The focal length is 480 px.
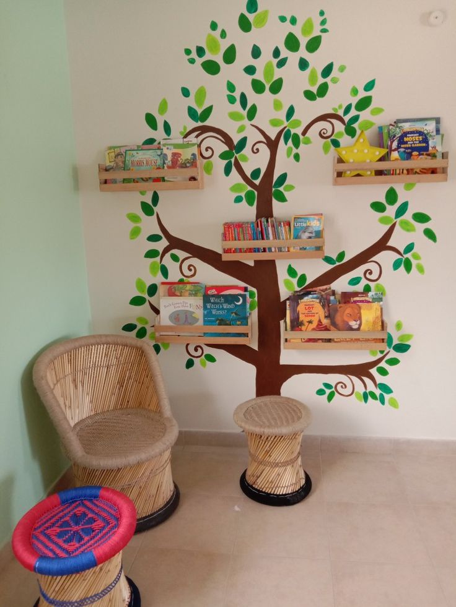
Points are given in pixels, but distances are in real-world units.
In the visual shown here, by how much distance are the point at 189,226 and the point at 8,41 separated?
1.17 metres

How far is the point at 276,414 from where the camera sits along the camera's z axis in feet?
7.95

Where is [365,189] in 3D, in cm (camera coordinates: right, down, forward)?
(71, -60, 248)

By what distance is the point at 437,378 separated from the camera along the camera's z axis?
264cm

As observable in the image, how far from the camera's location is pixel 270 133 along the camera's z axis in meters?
2.49

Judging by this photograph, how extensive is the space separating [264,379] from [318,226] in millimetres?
931

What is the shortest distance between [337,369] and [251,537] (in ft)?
3.34

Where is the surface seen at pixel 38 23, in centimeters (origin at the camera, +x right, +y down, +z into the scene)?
(-89, -132, 224)

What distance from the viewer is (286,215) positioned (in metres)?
2.56

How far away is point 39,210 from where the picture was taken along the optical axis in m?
2.27

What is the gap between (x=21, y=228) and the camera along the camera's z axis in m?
2.13

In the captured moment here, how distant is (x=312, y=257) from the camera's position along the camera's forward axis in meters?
2.45

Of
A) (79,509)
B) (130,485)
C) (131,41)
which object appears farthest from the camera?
(131,41)

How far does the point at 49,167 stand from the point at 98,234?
0.49 meters

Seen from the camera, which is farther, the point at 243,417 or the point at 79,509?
the point at 243,417

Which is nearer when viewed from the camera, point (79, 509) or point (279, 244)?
point (79, 509)

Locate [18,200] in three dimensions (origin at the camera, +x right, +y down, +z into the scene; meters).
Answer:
(-0.92, -0.45, 2.11)

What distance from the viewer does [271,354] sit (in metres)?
2.74

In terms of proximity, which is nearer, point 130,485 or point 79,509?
point 79,509

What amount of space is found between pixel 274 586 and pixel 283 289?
1.43 metres

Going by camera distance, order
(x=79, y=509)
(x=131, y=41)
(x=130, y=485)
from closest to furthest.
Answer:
(x=79, y=509) → (x=130, y=485) → (x=131, y=41)

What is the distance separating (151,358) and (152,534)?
2.71ft

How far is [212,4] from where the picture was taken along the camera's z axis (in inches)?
94.3
